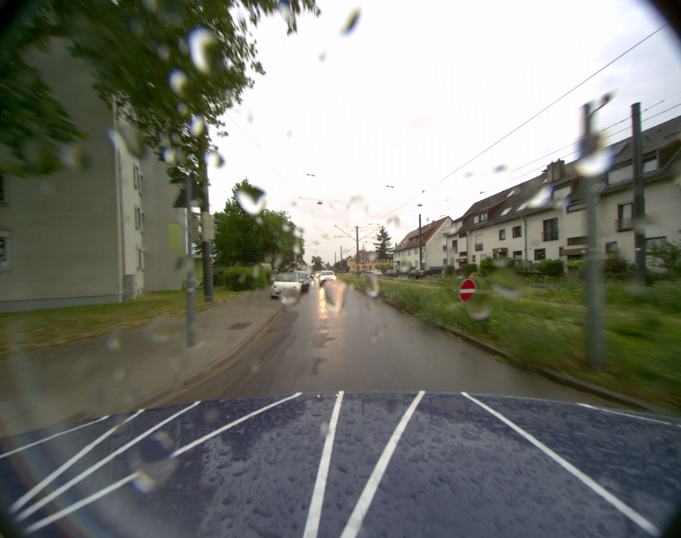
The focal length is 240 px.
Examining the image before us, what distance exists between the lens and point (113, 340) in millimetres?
5909

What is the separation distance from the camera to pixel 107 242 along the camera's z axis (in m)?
11.2

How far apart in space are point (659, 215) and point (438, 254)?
33.2 m

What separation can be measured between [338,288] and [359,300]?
8.00 m

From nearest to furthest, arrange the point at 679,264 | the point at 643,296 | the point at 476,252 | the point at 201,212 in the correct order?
the point at 201,212, the point at 643,296, the point at 679,264, the point at 476,252

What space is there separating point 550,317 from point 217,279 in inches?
969

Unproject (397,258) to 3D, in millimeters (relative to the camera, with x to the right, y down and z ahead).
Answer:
(15330, -3793, 66290)

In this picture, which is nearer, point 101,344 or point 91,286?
point 101,344

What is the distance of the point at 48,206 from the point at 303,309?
11766mm

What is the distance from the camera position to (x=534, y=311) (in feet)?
25.0

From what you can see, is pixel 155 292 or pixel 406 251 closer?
pixel 155 292

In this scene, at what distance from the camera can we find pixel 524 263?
2465cm

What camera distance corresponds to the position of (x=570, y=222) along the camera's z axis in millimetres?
20539

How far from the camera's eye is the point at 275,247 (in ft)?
85.5

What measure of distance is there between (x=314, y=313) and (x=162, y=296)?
11.3 metres

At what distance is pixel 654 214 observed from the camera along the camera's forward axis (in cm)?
1582

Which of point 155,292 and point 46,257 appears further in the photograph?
point 155,292

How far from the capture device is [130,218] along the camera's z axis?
554 inches

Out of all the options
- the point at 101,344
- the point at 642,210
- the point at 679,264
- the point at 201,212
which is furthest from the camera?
the point at 642,210

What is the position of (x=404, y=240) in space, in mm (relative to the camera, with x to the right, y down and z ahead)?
(17729, -8901, 67723)

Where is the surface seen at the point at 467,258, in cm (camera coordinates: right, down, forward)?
(1825, -196, 3481)

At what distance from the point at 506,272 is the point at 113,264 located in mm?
31184

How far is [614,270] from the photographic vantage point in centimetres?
1628
